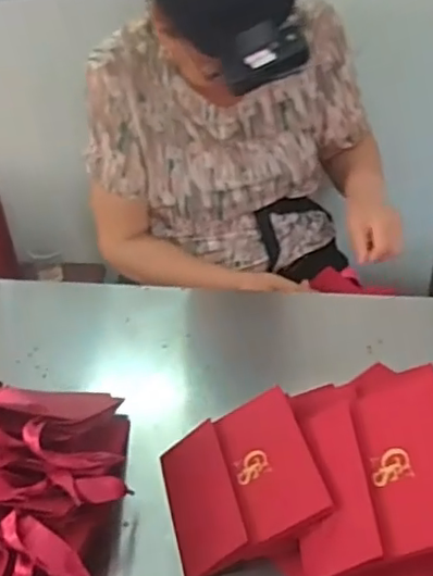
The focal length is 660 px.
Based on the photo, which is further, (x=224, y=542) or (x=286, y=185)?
(x=286, y=185)

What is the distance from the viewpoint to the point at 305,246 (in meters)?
1.136

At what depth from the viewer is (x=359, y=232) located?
3.401 feet

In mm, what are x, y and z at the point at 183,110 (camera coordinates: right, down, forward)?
(-54, -272, 1032)

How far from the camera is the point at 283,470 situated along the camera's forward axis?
1.829 feet

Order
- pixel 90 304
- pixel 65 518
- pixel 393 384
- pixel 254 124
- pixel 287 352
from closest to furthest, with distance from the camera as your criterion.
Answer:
pixel 65 518, pixel 393 384, pixel 90 304, pixel 287 352, pixel 254 124

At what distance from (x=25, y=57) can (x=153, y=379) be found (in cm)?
98.3

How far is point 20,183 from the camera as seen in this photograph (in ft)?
4.612

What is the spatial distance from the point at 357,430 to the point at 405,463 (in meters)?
0.050

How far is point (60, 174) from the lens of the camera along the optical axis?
4.767ft

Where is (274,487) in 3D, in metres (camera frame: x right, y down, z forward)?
(0.047, 0.167, 0.549)

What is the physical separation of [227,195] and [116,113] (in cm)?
21.1

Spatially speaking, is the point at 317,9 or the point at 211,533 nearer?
the point at 211,533

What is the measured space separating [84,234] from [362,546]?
44.91 inches

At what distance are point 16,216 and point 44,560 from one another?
1.039 meters

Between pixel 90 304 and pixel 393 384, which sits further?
pixel 90 304

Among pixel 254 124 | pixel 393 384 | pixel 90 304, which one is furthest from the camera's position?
pixel 254 124

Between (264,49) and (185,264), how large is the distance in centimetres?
38.9

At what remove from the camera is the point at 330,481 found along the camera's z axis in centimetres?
53.2

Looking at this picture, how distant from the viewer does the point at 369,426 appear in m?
0.553

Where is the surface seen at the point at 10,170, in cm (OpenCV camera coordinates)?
(-43.8, -24.9, 138.5)

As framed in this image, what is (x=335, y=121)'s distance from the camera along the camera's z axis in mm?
1114

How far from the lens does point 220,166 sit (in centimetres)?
104.4
